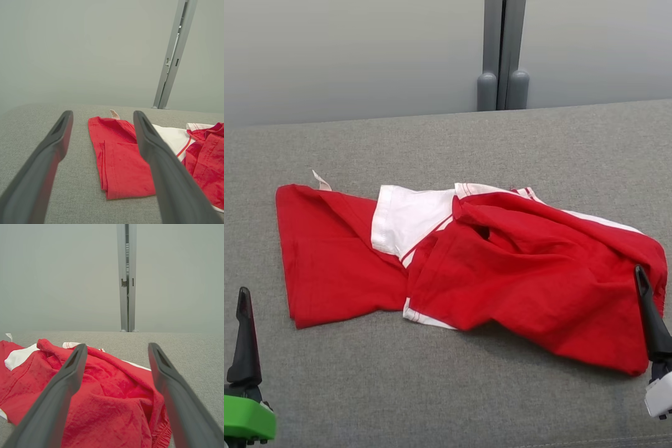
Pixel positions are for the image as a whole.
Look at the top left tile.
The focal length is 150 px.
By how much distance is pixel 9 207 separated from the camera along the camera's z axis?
0.05 m

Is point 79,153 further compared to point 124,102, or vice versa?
point 124,102

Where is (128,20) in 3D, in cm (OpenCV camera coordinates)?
(7.2, -40.1, 66.4)

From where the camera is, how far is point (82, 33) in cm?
67.1

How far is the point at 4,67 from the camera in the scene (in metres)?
0.71

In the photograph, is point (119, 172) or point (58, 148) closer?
point (58, 148)

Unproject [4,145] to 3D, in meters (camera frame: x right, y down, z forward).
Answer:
(-0.233, 0.075, 0.310)

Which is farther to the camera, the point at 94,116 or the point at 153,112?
the point at 153,112

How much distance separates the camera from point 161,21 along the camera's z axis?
2.217ft

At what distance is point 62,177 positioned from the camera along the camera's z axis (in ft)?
0.85

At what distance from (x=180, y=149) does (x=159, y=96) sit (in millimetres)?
551

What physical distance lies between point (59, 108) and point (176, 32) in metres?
0.62

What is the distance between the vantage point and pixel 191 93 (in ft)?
2.78

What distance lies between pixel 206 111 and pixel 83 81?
70.6cm

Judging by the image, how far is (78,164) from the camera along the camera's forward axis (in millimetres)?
284

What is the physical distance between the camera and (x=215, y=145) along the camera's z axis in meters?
0.29

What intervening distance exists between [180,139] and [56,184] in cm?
27.7
